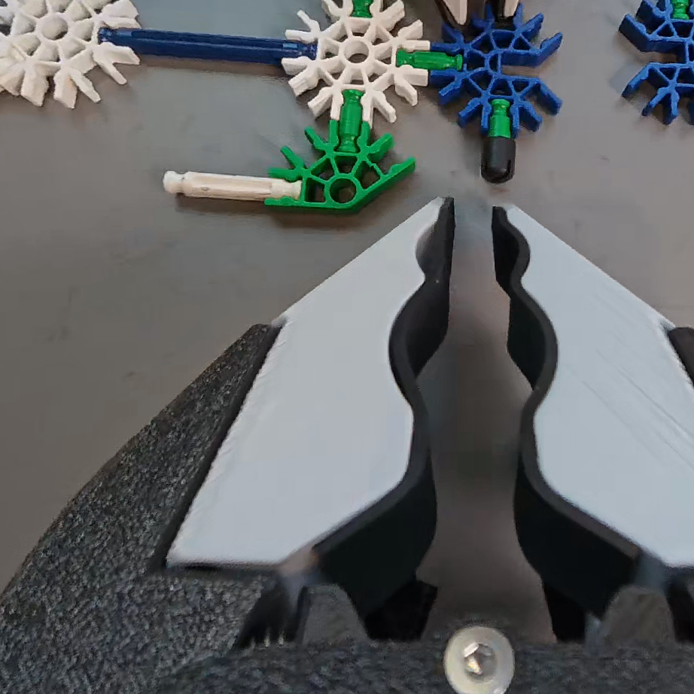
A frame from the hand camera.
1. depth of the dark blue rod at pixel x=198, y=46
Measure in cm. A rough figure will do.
16 cm.
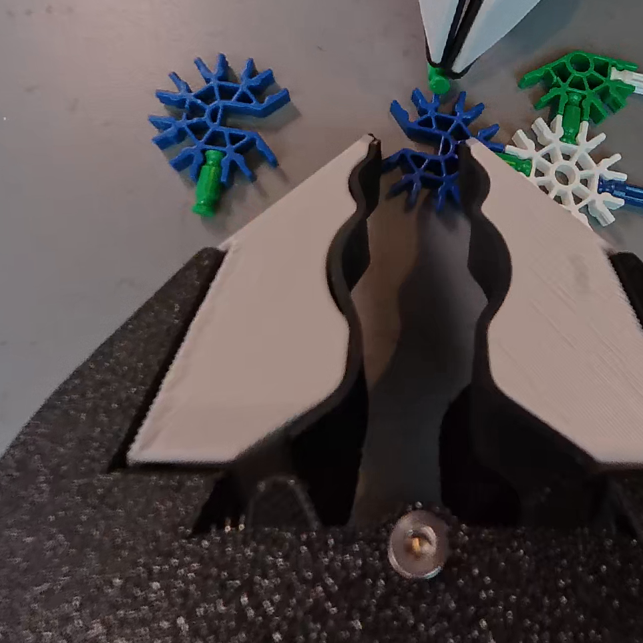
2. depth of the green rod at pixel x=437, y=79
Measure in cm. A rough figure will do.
15 cm.
